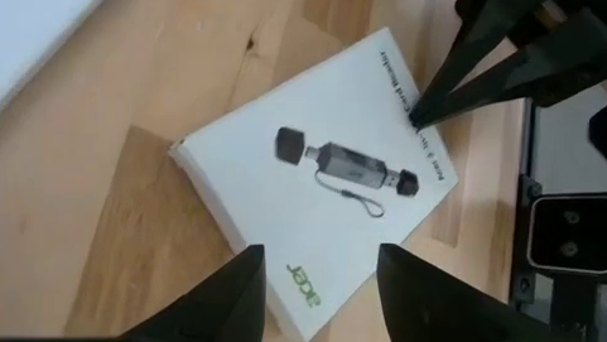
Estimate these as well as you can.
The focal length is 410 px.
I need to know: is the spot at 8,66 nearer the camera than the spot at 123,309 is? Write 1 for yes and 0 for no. 1
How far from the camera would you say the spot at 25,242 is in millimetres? 114
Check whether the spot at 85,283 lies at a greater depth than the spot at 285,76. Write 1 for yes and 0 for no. 0
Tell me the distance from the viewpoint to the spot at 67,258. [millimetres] 120
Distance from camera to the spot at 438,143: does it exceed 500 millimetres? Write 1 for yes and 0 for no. 0
